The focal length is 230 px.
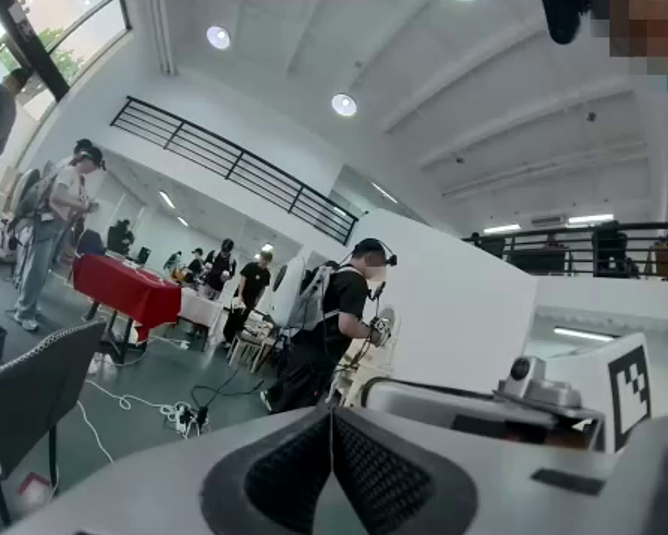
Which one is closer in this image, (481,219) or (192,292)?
(192,292)

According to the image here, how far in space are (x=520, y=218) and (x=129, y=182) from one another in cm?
1150.5

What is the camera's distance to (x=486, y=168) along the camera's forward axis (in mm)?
5267

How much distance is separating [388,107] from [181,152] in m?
4.851

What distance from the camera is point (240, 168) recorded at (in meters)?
4.601

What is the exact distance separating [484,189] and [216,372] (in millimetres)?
7360

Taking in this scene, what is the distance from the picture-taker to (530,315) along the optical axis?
1624 millimetres

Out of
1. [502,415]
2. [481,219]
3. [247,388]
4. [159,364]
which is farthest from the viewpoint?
[481,219]

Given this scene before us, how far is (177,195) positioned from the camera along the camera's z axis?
5.154 meters

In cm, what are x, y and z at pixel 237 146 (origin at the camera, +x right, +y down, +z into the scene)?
(-208.9, -271.3, 452.5)

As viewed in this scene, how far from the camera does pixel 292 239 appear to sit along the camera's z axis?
508.8cm

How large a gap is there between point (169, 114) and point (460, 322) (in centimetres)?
650.4

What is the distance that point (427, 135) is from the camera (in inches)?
212.29

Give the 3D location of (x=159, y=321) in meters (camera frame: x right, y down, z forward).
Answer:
(-1.554, 0.445, 1.670)

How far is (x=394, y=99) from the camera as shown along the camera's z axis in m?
4.772

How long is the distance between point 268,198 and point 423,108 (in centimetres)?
422.2

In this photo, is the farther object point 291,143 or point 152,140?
point 291,143

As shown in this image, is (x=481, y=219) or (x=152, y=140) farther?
(x=481, y=219)

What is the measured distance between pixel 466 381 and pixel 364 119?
6.367m

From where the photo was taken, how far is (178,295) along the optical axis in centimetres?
202.4

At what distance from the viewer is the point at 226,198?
444.3cm

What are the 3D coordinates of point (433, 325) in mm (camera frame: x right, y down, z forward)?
(1154, 657, 2429)

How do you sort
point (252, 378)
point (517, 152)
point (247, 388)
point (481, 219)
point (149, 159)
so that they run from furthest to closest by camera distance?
point (481, 219) > point (517, 152) > point (149, 159) > point (252, 378) > point (247, 388)
